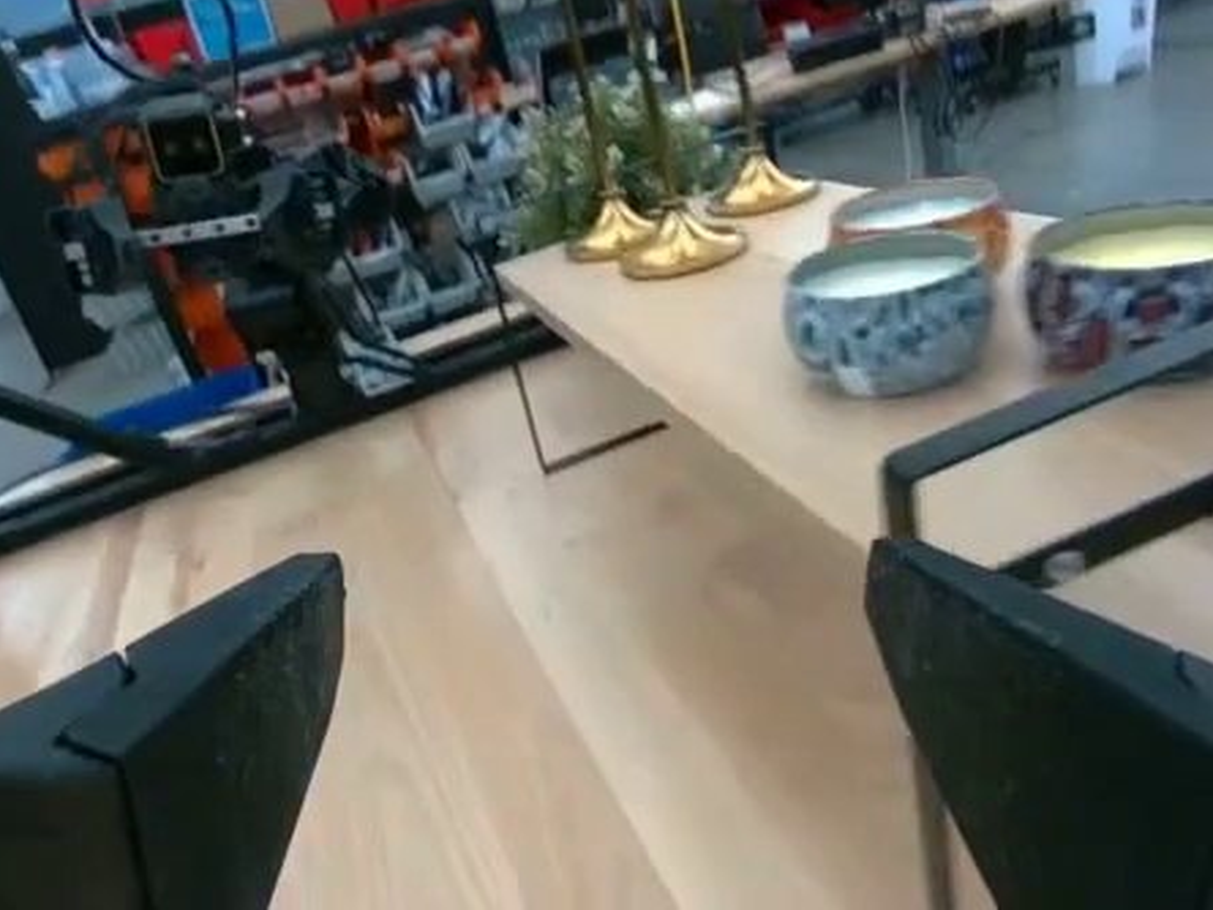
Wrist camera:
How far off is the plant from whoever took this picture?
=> 66.9 cm.
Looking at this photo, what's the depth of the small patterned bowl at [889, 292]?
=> 25.2 cm.
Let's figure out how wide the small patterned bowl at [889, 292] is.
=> 5.8 cm.
